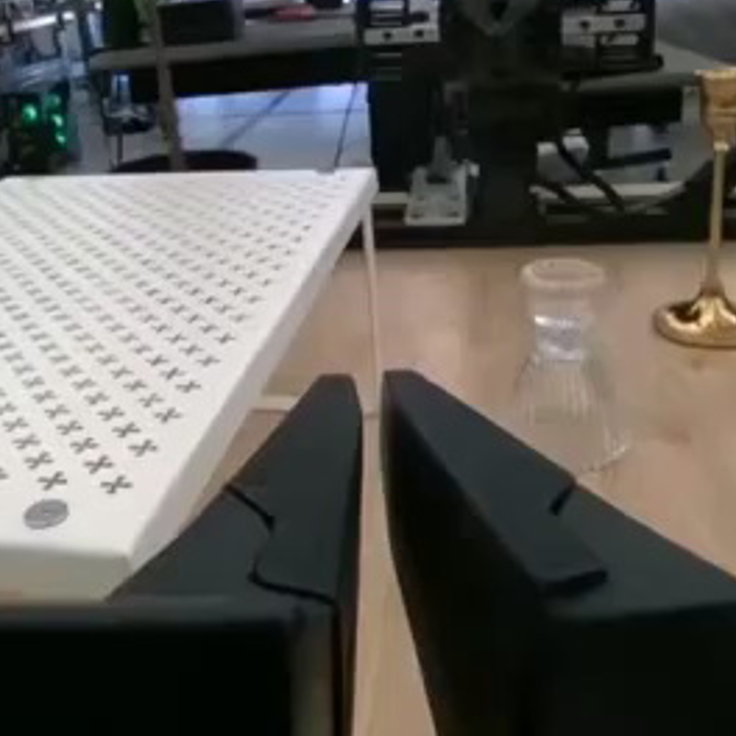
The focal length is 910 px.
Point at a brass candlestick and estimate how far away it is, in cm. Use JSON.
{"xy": [703, 322], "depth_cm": 54.9}
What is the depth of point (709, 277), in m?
0.565
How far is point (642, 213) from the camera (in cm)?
71.5
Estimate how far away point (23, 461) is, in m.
0.216
